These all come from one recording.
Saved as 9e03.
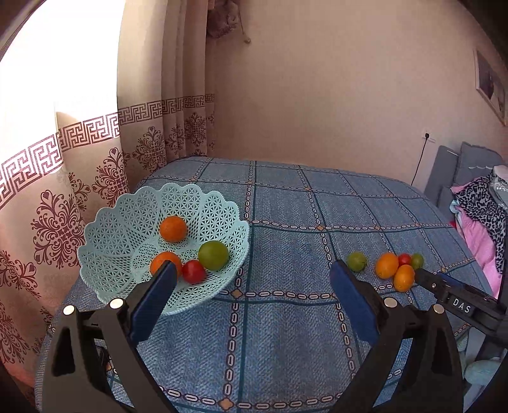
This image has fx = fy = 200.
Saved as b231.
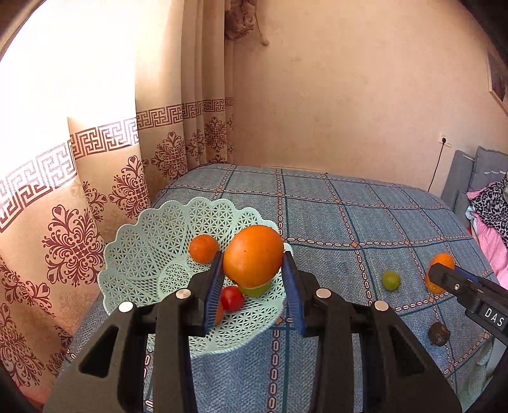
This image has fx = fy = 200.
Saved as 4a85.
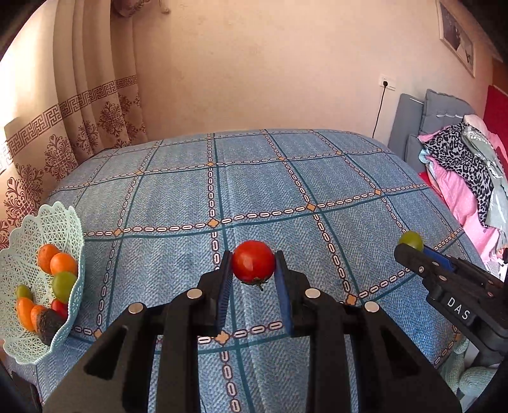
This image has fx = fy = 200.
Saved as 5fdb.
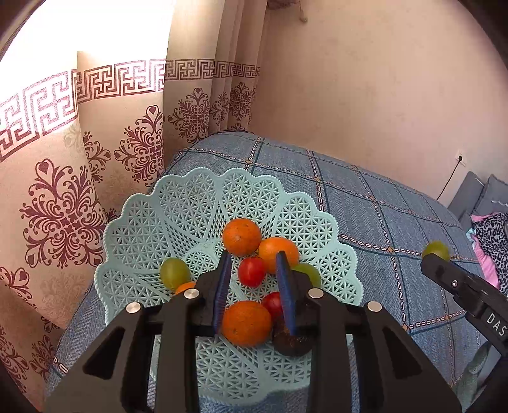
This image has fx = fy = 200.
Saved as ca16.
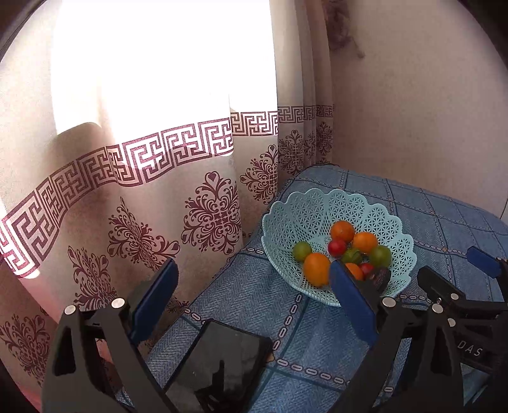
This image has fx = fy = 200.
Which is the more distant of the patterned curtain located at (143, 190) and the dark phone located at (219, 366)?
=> The patterned curtain
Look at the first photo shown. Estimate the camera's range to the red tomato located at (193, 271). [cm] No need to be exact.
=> 20 cm
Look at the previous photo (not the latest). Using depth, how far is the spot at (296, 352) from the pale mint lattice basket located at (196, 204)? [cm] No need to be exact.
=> 17 cm
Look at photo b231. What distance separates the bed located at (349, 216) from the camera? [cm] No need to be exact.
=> 35 cm
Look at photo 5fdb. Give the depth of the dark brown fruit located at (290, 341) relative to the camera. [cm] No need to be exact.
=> 11 cm
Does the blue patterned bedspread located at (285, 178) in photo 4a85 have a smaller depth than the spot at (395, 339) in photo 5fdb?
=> No
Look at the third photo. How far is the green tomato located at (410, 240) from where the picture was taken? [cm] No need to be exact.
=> 13 cm
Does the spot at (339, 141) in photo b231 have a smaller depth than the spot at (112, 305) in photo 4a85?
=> No
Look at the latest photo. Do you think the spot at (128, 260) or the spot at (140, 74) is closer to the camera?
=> The spot at (140, 74)
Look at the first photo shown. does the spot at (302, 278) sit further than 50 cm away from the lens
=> No
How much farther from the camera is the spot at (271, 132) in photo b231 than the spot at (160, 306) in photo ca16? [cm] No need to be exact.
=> 97 cm
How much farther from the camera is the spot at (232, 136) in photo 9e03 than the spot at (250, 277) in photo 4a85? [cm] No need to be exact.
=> 99 cm
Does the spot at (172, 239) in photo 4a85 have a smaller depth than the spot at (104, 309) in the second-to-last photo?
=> No
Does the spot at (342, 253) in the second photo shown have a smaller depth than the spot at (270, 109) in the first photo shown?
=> Yes
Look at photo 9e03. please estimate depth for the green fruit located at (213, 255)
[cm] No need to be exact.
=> 20 cm
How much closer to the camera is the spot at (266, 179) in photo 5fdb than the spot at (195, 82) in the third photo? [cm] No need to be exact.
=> 58 cm
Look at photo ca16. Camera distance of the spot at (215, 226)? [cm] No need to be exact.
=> 29 cm
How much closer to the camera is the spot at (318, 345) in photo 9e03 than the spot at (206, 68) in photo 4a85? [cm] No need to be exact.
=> 60 cm
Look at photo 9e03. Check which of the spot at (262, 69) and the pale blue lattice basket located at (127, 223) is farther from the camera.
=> The spot at (262, 69)
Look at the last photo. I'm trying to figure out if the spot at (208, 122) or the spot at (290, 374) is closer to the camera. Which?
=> The spot at (290, 374)
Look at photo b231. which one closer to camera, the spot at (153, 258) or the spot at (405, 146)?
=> The spot at (153, 258)
